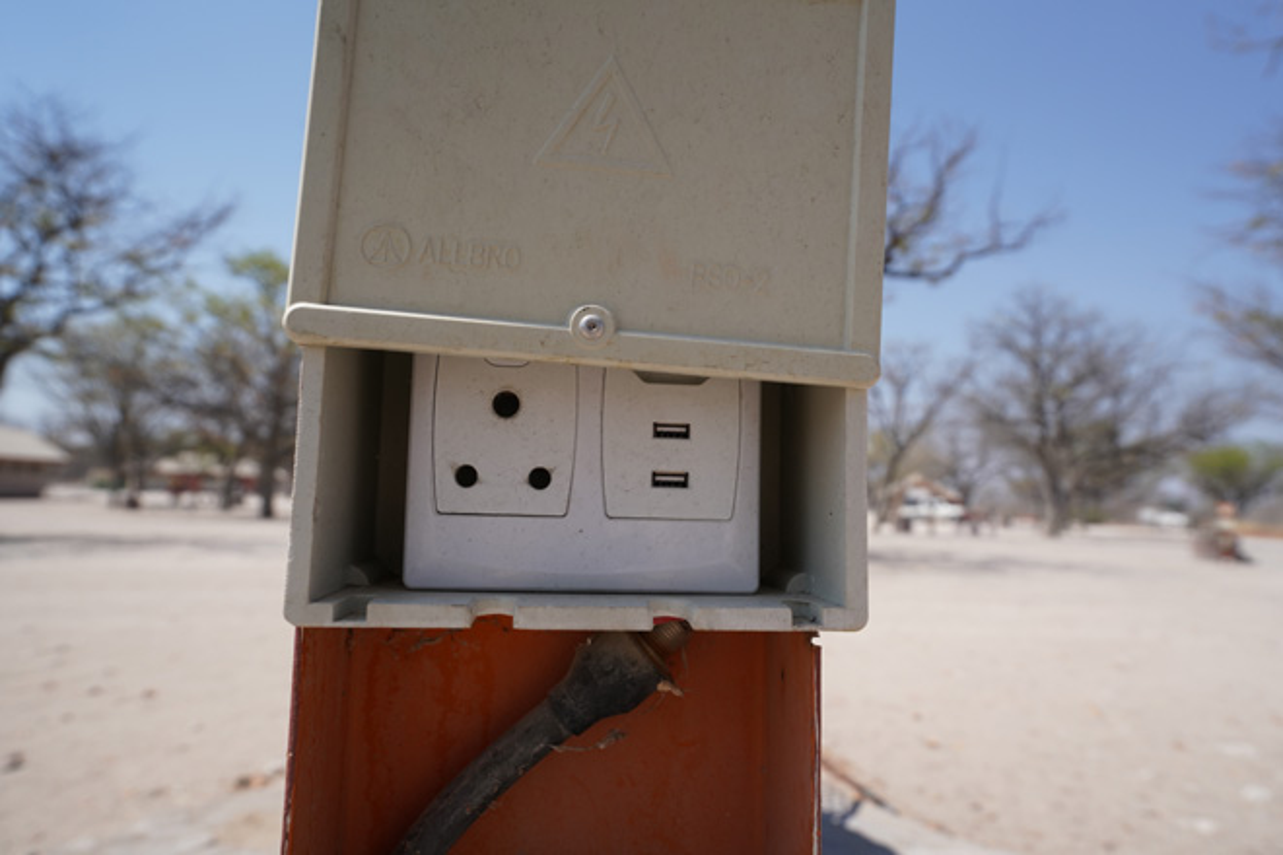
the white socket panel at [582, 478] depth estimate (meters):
0.28
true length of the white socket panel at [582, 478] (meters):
0.12
